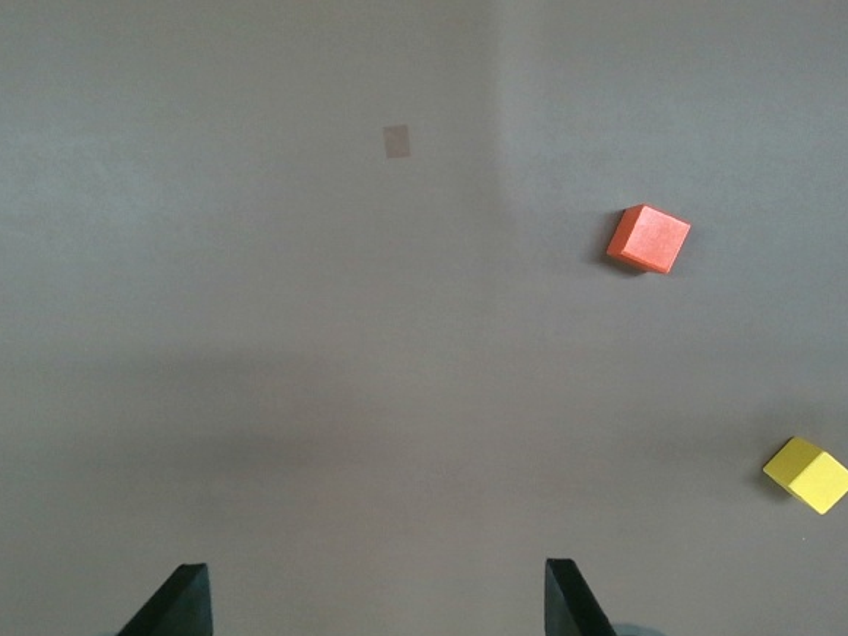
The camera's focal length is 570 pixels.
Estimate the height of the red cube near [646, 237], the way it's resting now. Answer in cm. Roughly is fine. 4
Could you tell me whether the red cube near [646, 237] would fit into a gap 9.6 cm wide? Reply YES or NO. YES
